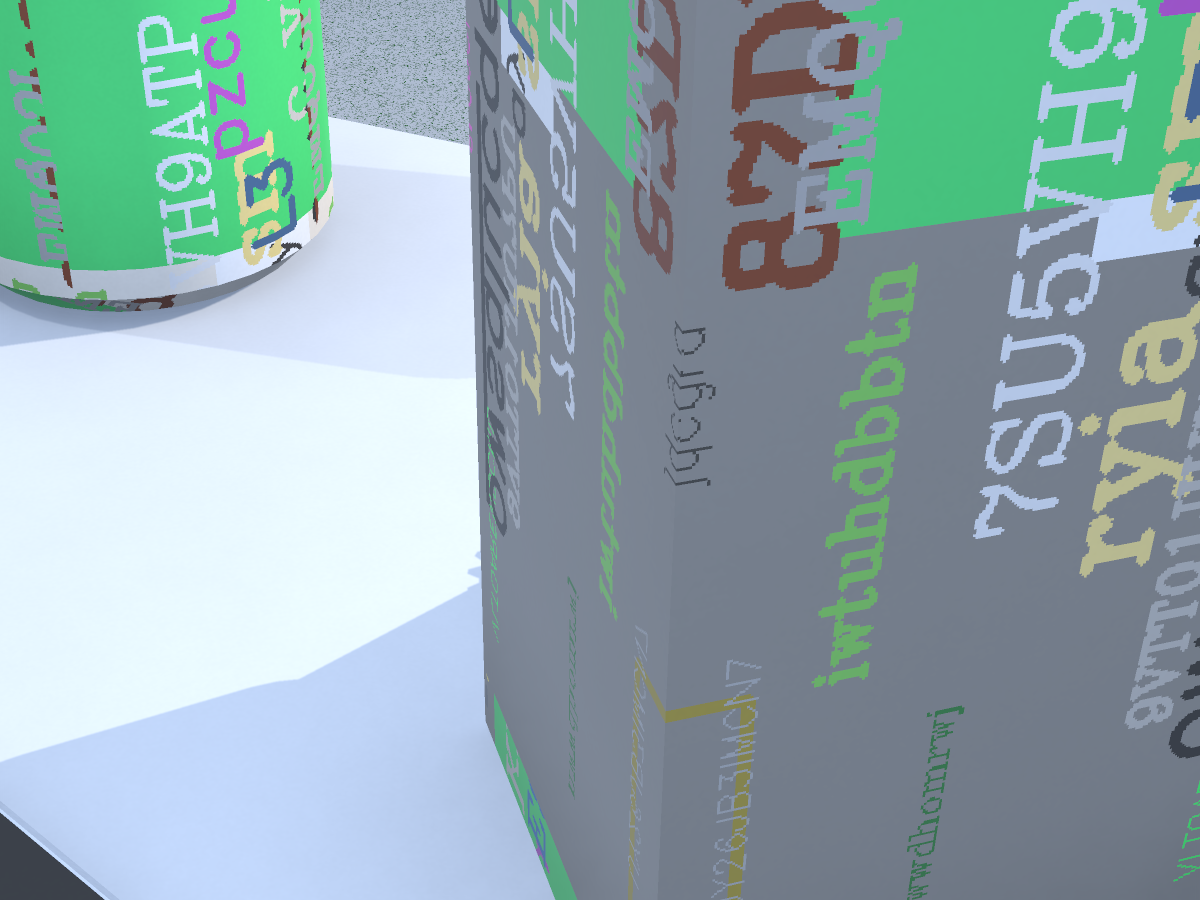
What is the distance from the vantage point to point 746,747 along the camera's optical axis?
18.1cm

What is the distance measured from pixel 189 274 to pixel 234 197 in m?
0.017

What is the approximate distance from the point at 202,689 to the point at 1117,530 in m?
0.143

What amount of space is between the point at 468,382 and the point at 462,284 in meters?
0.036

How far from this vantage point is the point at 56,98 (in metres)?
0.330

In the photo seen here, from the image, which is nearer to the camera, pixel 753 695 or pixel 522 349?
pixel 753 695

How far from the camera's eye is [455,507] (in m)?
0.310

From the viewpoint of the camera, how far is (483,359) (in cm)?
22.8

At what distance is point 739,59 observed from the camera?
0.460ft

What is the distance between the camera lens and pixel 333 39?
2.919 meters

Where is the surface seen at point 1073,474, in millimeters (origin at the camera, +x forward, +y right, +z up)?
(174, 44, -2)

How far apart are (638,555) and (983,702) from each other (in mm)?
40

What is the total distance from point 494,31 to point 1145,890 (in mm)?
120

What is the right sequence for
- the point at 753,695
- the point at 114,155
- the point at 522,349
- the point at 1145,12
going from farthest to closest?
the point at 114,155, the point at 522,349, the point at 753,695, the point at 1145,12

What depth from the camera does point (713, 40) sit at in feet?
0.455

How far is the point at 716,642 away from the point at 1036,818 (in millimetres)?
51

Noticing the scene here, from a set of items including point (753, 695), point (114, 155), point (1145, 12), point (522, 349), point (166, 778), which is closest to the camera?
point (1145, 12)

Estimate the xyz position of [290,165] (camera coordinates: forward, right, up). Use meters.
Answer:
(0.359, -0.059, 0.054)

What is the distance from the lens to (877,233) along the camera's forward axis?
0.501 ft

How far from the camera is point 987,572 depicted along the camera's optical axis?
17.8 cm

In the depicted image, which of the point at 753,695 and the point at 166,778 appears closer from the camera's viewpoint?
the point at 753,695

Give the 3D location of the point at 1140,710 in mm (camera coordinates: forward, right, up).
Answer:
(196, 56, -27)

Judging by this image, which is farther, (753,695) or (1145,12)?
(753,695)
